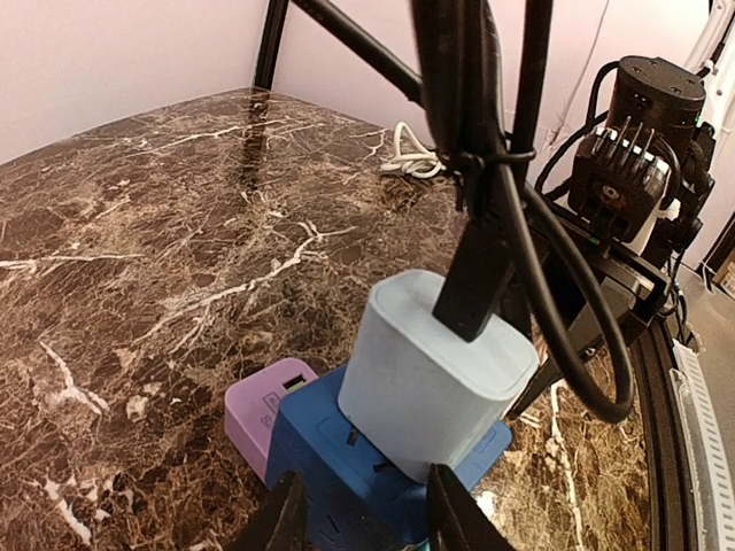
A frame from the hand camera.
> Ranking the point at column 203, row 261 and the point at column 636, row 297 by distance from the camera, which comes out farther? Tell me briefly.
The point at column 203, row 261 is more distant.
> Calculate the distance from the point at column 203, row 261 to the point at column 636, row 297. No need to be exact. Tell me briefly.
288 millimeters
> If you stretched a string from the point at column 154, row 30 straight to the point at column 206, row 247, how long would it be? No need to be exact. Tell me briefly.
About 436 millimeters.
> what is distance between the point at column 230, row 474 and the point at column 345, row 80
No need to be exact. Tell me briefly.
Around 751 millimeters.
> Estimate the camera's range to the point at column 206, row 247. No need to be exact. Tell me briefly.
Somewhere near 298 millimeters.
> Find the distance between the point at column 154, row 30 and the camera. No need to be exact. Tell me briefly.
The depth is 465 millimeters.
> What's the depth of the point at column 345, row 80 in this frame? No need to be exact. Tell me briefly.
734 millimeters from the camera.
